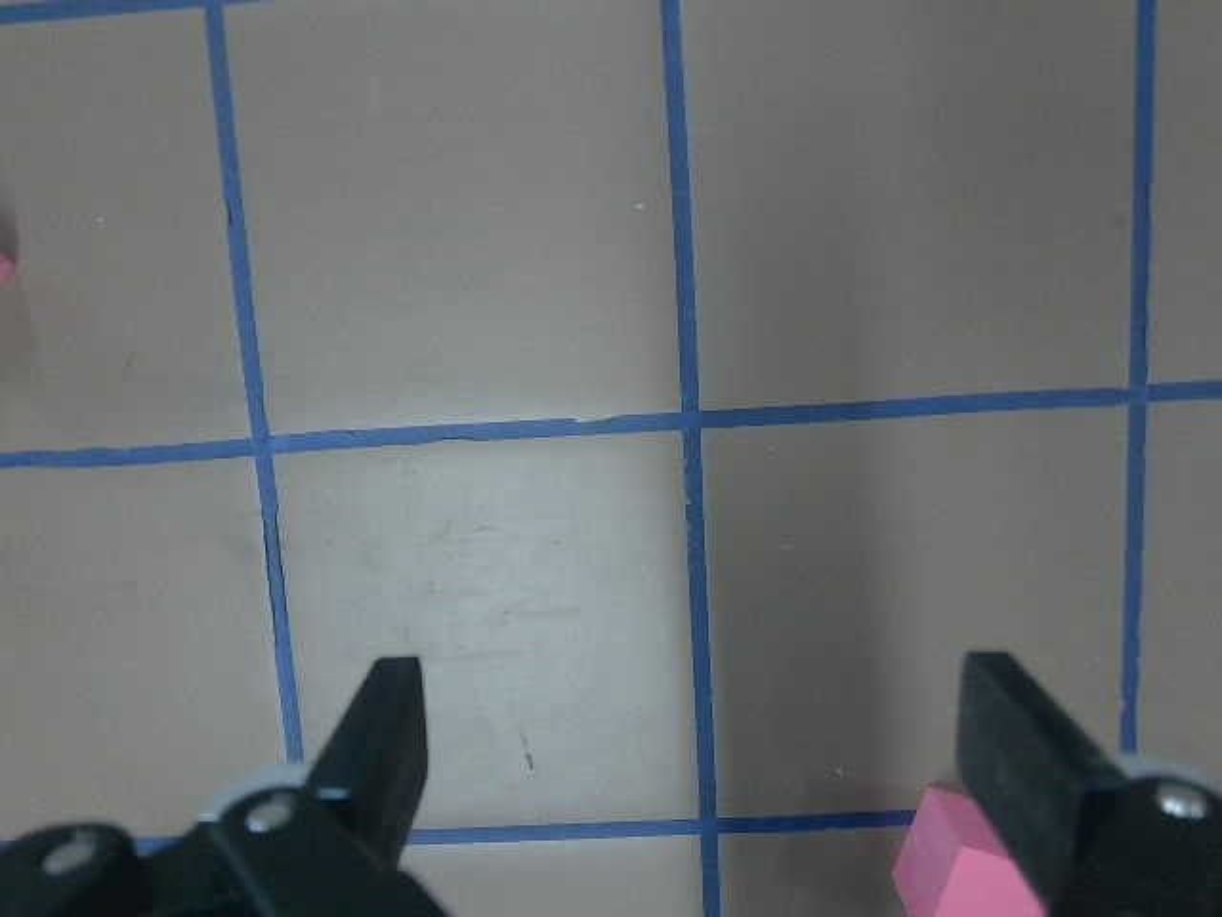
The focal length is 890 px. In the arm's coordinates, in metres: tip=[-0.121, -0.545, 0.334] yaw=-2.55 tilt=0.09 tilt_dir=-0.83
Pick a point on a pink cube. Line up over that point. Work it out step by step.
Pink cube: pixel (957, 870)
Going straight down, the gripper lands at: (670, 455)
Offset right in the picture ≈ 0.143 m
Offset up in the picture ≈ -0.205 m
Picture right, in the arm's axes = (cos(yaw), sin(yaw)) = (cos(-2.55), sin(-2.55)) = (-0.830, -0.558)
Picture up, in the arm's axes = (-sin(yaw), cos(yaw)) = (0.558, -0.830)
Move = offset right · picture right + offset up · picture up = 0.143 · (-0.830, -0.558) + (-0.205) · (0.558, -0.830) = (-0.233, 0.090) m
Goal = tip + move = (-0.121, -0.545) + (-0.233, 0.090) = (-0.354, -0.455) m
Length of the move = √((-0.233)² + 0.090²) = 0.250 m
Lined up before the move (within 0.02 m)? 0.250 ≥ 0.02, so no
